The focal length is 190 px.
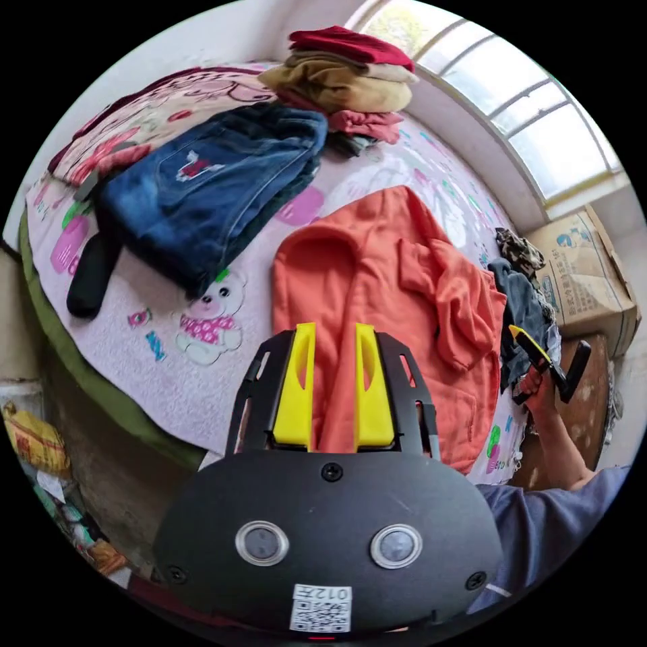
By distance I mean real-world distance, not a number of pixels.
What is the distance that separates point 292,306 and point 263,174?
0.213 metres

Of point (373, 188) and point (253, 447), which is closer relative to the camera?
point (253, 447)

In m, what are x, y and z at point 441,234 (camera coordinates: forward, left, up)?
(0.392, -0.295, 0.240)

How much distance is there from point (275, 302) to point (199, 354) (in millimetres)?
136

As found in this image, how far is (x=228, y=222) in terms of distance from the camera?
7.93 inches

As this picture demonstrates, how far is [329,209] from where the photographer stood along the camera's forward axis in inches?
14.11

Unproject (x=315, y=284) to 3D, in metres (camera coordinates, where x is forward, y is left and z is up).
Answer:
(0.299, 0.016, 0.071)

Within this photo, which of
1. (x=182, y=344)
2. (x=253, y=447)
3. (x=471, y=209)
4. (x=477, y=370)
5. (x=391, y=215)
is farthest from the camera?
(x=471, y=209)

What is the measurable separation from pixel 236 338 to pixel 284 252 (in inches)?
6.07

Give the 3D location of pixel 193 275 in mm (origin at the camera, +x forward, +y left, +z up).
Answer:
(206, 172, 70)

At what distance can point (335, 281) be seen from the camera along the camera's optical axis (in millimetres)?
305

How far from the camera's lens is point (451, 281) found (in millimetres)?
367

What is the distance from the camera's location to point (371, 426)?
0.216 feet

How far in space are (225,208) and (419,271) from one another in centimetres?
37.7

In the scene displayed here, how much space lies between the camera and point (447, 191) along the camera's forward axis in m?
0.632

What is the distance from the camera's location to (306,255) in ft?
0.988

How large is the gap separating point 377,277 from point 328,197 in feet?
0.751

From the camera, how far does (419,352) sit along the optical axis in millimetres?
362

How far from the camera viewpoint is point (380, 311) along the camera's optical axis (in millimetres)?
310

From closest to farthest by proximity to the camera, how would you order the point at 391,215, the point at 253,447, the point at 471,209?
the point at 253,447, the point at 391,215, the point at 471,209

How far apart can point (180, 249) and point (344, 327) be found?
25.3 cm

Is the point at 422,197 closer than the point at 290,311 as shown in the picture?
No
